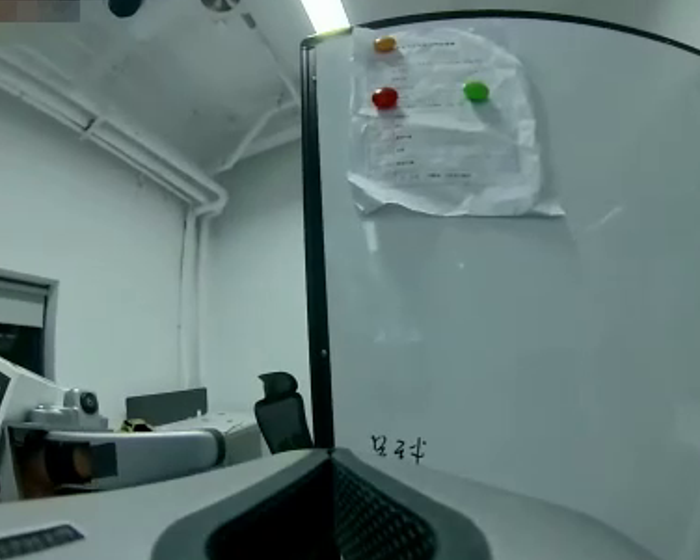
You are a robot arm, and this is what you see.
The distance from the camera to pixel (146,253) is 209 centimeters.
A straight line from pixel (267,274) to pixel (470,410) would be 242 centimeters long.
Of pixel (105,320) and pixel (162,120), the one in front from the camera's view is pixel (105,320).
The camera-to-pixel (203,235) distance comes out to 269 centimeters.
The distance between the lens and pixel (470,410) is 22 centimeters.
